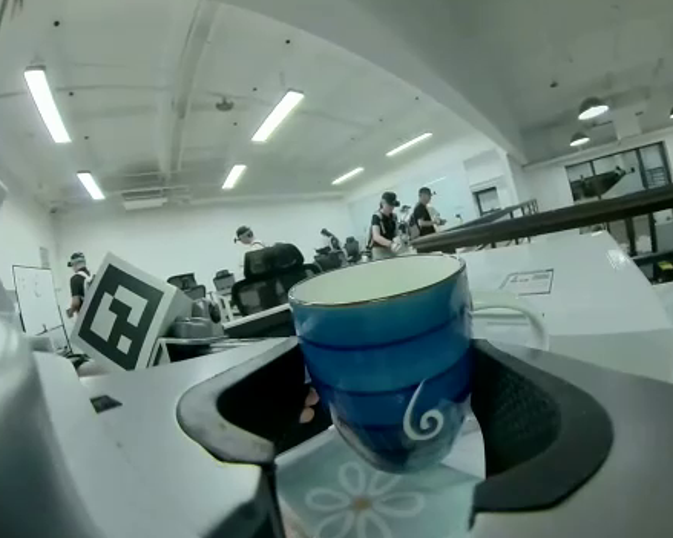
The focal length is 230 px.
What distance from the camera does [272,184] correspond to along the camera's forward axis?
212.34 inches

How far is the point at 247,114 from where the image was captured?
324.8 cm

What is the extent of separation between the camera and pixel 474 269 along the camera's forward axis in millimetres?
267

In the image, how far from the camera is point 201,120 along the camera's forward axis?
3.11 metres

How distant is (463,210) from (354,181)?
111.34 inches

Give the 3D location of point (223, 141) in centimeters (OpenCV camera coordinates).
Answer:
(-221.0, -223.1, 384.7)

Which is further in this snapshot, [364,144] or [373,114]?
[364,144]

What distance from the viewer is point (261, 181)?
5232mm

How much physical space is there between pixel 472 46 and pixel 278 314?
137.33 inches

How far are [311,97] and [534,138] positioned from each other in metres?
4.75

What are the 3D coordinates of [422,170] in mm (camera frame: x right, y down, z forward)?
(1942, -2268, 4771)

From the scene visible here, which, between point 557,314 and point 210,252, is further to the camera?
point 210,252

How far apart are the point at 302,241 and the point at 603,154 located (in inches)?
299.12

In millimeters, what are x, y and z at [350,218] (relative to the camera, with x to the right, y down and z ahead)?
(318, -1246, 5674)

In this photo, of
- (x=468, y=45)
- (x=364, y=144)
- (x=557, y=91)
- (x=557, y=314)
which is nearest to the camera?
(x=557, y=314)

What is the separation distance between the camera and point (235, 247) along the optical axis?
506.2cm

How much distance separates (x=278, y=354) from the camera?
0.264 ft

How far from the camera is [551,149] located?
320.2 cm

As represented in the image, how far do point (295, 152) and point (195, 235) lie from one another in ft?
8.98

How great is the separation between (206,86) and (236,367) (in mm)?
3819

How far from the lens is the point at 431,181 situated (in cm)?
466.8

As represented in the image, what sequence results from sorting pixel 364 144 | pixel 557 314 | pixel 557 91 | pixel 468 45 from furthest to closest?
pixel 364 144 → pixel 557 91 → pixel 468 45 → pixel 557 314
